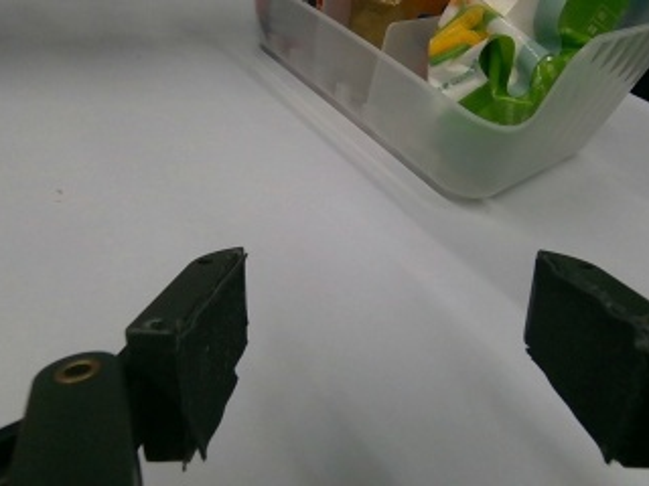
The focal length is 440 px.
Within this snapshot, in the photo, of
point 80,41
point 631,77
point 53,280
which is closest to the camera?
point 53,280

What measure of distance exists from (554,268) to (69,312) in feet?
0.522

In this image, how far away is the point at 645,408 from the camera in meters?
0.066

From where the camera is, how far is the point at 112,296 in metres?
0.169

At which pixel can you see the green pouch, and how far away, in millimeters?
(512, 69), 178 millimeters

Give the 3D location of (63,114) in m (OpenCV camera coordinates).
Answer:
(-0.140, -0.070, 0.243)

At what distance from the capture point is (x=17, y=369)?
147 millimetres

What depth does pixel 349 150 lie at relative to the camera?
0.250 m

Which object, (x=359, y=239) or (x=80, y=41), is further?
(x=80, y=41)

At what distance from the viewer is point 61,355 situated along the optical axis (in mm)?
151

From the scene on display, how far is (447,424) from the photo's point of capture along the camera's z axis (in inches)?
5.82

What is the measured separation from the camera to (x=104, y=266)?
17.8 cm

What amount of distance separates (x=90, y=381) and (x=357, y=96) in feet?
0.723

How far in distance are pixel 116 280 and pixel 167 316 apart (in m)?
0.117

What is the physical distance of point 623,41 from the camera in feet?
0.602

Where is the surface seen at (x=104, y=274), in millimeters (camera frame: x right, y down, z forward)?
(-86, 12, 176)

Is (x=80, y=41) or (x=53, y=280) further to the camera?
(x=80, y=41)

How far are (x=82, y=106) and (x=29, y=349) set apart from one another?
0.154 m
